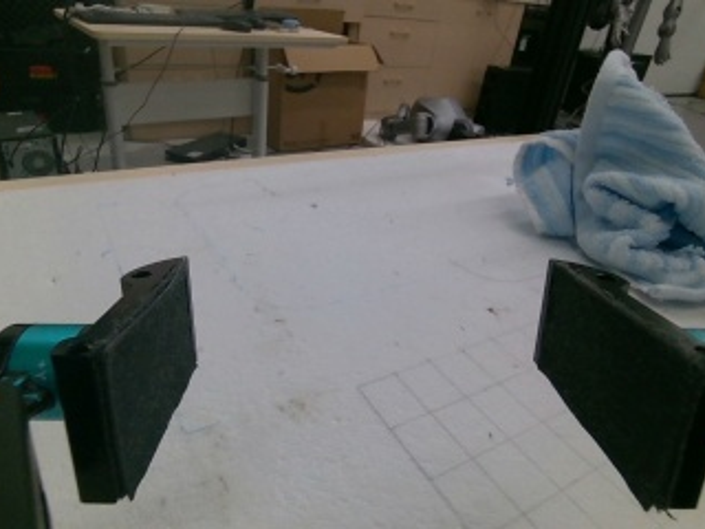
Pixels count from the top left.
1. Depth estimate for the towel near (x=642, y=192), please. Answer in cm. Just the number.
30.4
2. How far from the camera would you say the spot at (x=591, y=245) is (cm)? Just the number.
32.3
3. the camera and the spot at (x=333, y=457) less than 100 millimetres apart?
no
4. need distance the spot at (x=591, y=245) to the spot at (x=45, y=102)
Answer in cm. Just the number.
244.4
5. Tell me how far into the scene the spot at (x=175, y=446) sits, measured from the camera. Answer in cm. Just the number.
16.5
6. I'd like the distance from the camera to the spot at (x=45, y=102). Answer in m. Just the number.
2.067
